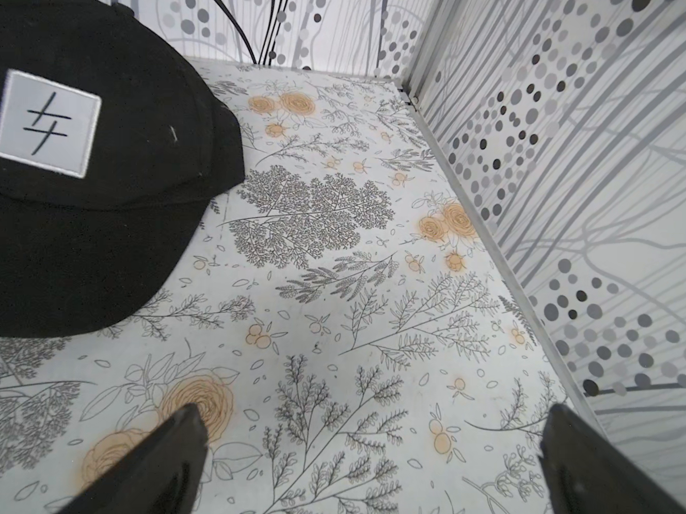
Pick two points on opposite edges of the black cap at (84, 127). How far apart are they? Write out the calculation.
True size ≈ 21.1 cm
Opposite edges: (10, 336), (126, 12)
Size in pixels = √((126 − 10)² + (336 − 12)²) = 344 px
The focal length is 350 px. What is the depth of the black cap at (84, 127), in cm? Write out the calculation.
Distance = focal length × true size / size in pixels = 350 × 21.1 / 344 = 21.5 cm
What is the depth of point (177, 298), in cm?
24.0
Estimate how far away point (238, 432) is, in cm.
20.7
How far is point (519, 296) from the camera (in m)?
0.362
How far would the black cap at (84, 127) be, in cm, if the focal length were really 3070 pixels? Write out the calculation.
Distance = focal length × true size / size in pixels = 3070 × 21.1 / 344 = 188.3 cm
